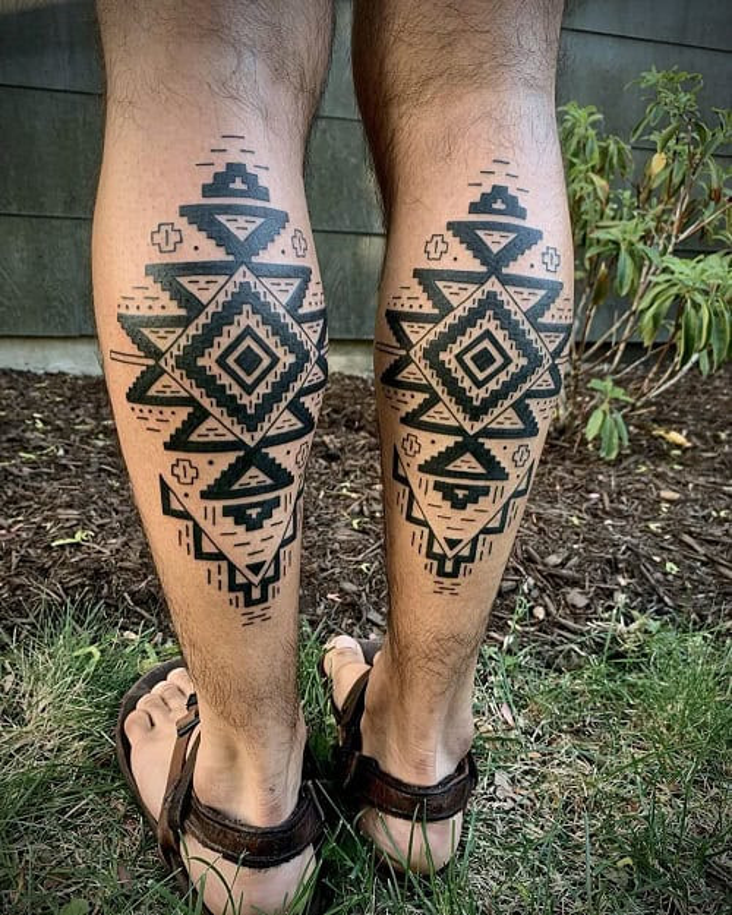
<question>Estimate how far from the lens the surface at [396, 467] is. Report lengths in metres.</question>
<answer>0.700 m.</answer>
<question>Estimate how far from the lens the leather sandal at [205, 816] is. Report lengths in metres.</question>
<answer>0.699 m.</answer>
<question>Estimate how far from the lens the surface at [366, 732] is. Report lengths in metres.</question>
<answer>0.780 m.</answer>
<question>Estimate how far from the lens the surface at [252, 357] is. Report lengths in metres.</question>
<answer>0.605 m.</answer>
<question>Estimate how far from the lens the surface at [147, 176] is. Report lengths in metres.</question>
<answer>0.592 m.</answer>
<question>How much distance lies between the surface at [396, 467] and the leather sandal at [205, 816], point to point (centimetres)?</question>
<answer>Somewhere around 25.9 cm.</answer>
